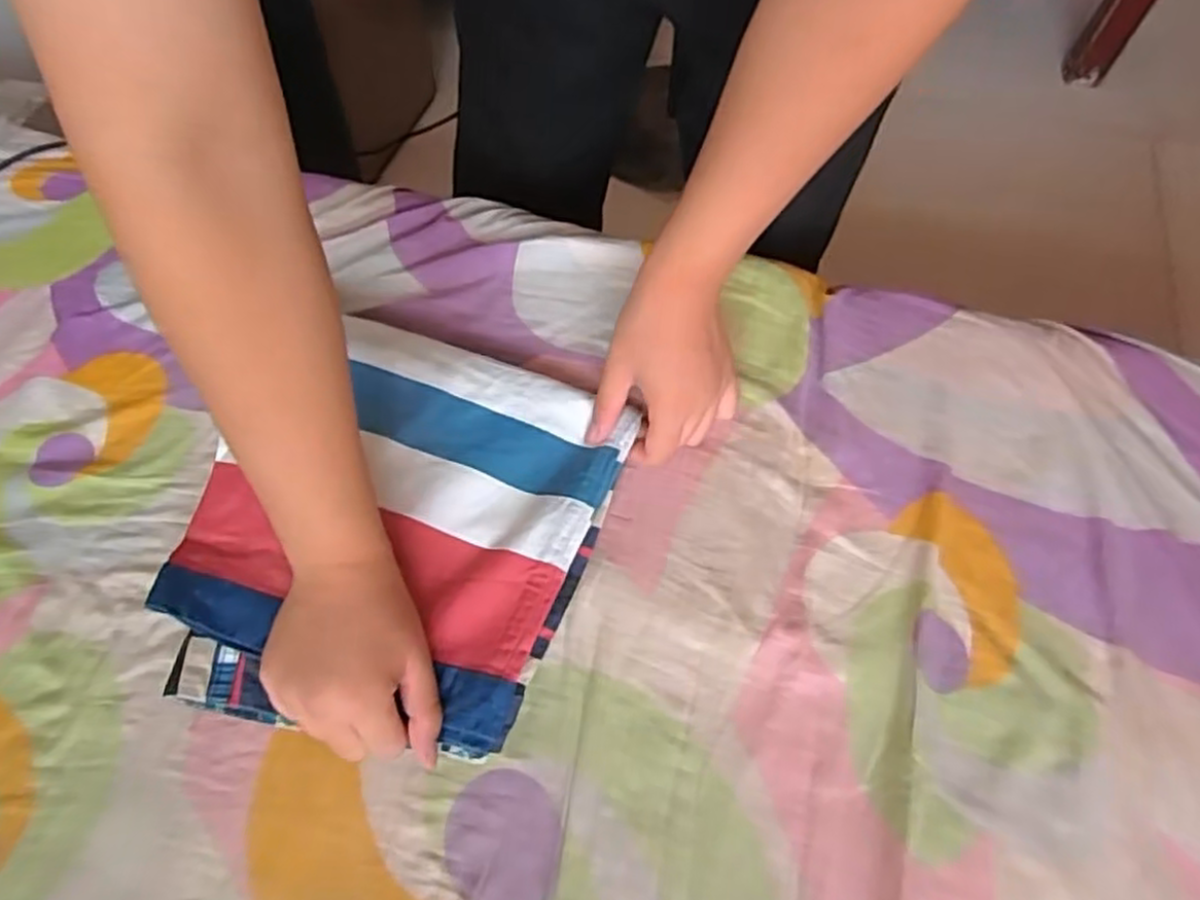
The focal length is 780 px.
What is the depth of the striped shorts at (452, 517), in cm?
50.0
